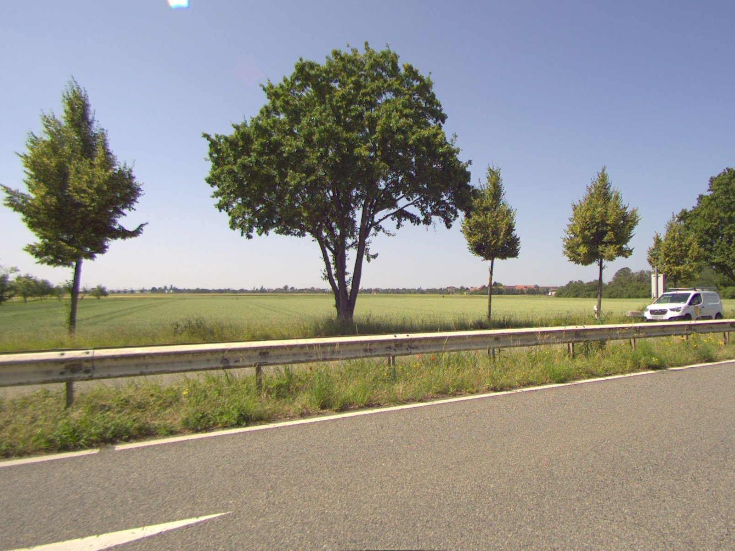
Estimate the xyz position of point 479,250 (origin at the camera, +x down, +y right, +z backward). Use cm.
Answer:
(-152, 697, -2751)

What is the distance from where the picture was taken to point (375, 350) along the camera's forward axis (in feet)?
21.3

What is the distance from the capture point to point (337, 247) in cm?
2075

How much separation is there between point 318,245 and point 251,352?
1511 cm

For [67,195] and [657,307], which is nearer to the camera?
[67,195]

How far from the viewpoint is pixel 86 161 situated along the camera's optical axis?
59.5 feet

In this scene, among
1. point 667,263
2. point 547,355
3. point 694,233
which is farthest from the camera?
point 694,233

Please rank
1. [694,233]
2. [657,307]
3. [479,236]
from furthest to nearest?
1. [694,233]
2. [479,236]
3. [657,307]

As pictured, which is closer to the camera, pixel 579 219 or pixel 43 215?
pixel 43 215

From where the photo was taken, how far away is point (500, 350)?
7.98 m

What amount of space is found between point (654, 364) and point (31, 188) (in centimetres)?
1967

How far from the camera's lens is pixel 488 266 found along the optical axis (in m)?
27.2

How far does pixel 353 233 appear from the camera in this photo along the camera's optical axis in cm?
2176

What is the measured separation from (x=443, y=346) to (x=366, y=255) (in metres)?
13.7

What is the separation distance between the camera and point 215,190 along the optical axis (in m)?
21.1

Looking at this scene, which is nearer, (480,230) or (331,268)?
(331,268)

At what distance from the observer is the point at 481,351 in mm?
7667

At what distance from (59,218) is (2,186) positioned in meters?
2.13

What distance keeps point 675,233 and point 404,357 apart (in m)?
38.4

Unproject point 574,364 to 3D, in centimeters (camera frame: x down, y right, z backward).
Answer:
(146, 352, -746)

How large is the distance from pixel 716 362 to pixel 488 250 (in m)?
18.2

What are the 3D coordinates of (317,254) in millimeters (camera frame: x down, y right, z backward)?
(-922, -2230, -20618)

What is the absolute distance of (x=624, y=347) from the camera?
8167 mm
